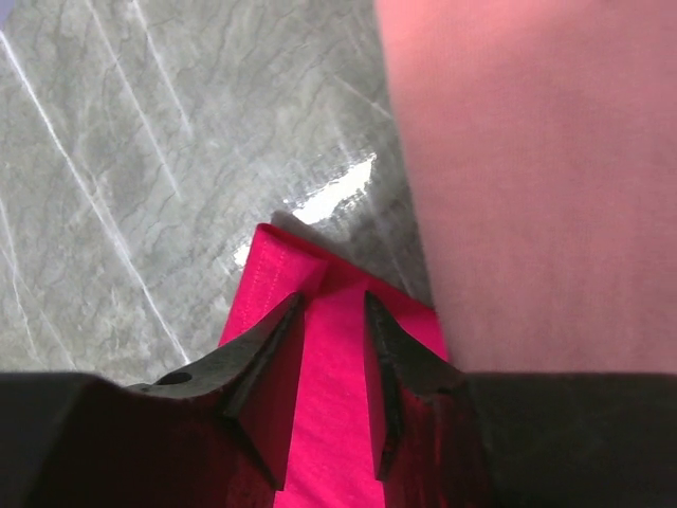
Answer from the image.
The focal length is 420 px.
Operator: Distance of the red cloth at x=330, y=473 from the gripper fingertips?
Robot: ~9.4 cm
